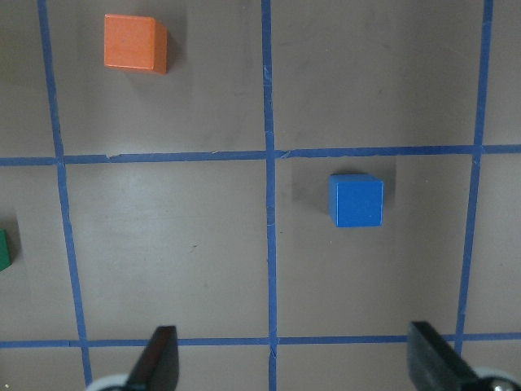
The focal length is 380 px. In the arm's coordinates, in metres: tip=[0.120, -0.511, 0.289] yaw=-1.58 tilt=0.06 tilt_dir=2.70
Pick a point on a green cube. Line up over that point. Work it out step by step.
Green cube: pixel (4, 252)
Where the gripper would land: (278, 209)
Error right in the image ≈ -0.334 m
Error up in the image ≈ -0.049 m
Image right, in the arm's axes = (cos(yaw), sin(yaw)) = (cos(-1.58), sin(-1.58)) = (-0.009, -1.000)
Image up, in the arm's axes = (-sin(yaw), cos(yaw)) = (1.000, -0.009)
Move = error right · image right + error up · image up = -0.334 · (-0.009, -1.000) + (-0.049) · (1.000, -0.009) = (-0.046, 0.334) m
Target = tip + move = (0.120, -0.511) + (-0.046, 0.334) = (0.074, -0.177) m
Distance to move = √((-0.046)² + 0.334²) = 0.337 m
Lined up before the move (within 0.02 m)? 0.337 ≥ 0.02, so no
